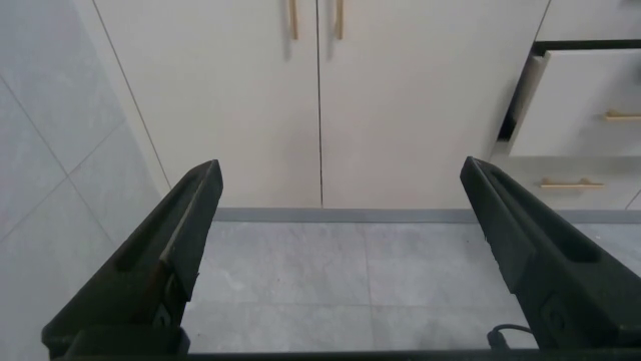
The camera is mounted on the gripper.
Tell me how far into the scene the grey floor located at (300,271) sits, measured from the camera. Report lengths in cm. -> ~92.2 centimetres
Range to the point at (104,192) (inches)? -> ~27.3 inches
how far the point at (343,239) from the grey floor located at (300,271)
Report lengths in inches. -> ~6.8 inches
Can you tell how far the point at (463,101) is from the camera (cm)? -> ~71.1 centimetres
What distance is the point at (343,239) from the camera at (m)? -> ~1.014 metres
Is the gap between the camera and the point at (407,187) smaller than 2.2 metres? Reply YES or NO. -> YES
